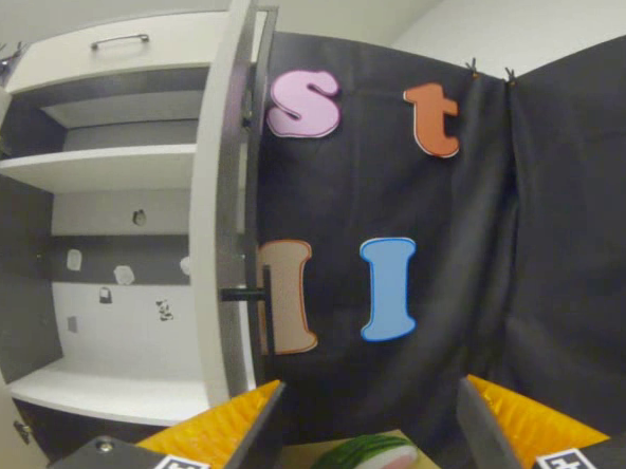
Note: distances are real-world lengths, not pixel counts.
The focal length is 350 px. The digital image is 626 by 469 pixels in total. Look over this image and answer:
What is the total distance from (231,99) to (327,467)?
77.7 cm

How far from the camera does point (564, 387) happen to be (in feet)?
2.198

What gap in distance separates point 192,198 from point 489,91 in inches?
48.23

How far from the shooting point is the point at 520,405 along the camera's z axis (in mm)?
97

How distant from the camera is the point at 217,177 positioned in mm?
212

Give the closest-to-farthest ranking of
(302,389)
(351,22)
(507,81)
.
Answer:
1. (302,389)
2. (507,81)
3. (351,22)

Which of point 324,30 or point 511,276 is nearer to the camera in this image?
point 511,276

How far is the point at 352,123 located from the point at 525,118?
2.092 ft

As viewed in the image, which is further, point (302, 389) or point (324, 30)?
point (324, 30)

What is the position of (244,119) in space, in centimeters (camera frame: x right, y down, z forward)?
(-10.2, -18.5, 45.6)

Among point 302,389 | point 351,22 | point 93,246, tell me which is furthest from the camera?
point 351,22

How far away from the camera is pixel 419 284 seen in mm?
906

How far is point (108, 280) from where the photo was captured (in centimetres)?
66.5

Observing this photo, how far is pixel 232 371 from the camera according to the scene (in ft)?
0.767

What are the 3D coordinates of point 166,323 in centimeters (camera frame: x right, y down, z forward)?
(-33.8, 22.2, 69.5)

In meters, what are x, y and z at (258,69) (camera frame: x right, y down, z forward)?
(-0.095, -0.293, 0.473)

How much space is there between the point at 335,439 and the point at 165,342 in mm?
573

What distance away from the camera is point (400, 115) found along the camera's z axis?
3.036 feet

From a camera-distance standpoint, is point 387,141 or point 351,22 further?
point 351,22

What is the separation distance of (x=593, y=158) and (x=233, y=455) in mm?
1065

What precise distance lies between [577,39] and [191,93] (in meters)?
1.300

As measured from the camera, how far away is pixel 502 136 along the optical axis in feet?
3.265

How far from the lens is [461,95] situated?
3.244 ft
